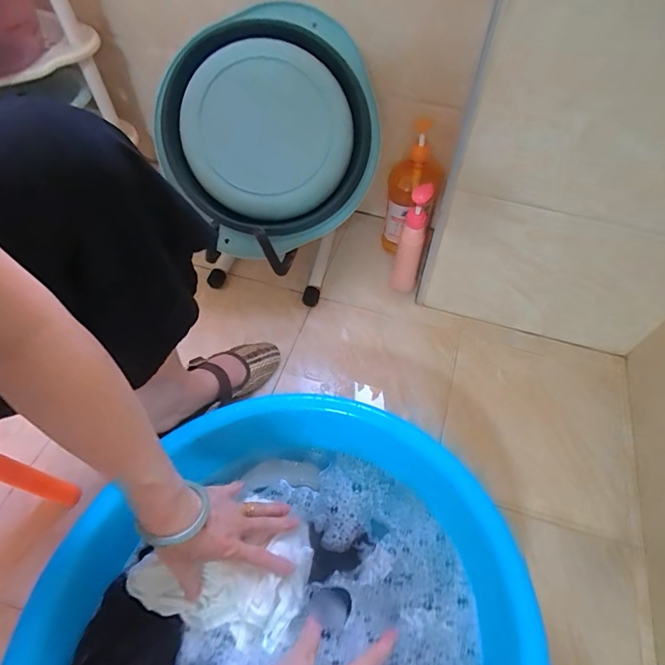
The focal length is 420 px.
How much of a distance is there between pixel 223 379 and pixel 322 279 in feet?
0.99

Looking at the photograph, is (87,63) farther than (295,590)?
Yes

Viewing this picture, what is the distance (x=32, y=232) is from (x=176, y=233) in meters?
0.12

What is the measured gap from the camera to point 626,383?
28.47 inches

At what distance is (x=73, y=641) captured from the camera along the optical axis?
45.8 centimetres

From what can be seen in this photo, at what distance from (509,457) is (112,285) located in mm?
617

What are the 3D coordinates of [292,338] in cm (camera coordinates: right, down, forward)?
(-7.2, 0.9, 79.7)

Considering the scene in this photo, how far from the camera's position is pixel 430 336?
79.6 centimetres

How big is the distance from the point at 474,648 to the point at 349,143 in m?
0.71

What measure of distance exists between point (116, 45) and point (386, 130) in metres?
0.56

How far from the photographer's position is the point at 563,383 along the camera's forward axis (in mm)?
737

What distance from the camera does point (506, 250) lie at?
0.67m

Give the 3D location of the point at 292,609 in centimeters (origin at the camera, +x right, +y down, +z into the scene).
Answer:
(-4.2, 31.3, 48.8)

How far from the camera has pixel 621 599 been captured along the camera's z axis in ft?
1.83

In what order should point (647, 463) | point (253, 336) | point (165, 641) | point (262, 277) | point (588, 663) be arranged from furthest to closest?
point (262, 277) → point (253, 336) → point (647, 463) → point (588, 663) → point (165, 641)

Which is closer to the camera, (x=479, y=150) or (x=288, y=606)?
(x=288, y=606)

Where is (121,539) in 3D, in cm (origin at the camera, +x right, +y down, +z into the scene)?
(-24.4, 24.2, 51.9)

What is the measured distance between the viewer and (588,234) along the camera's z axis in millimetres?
597

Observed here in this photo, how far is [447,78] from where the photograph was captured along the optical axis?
674mm

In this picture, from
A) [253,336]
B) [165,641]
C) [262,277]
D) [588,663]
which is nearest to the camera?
[165,641]

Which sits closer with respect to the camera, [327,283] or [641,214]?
[641,214]

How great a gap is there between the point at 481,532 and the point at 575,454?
11.47 inches

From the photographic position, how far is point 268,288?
2.843ft
